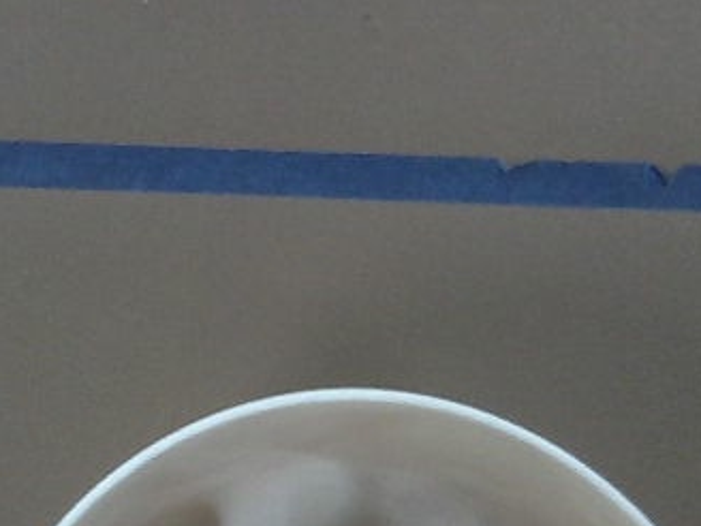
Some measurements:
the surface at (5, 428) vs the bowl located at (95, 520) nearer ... the bowl located at (95, 520)
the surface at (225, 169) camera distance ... 0.201m
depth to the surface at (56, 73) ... 0.203m
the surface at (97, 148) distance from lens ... 0.201m
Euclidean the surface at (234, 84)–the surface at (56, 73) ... 0.037m
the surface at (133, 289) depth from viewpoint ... 0.196m
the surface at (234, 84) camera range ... 0.204m
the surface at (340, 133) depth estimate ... 0.203m
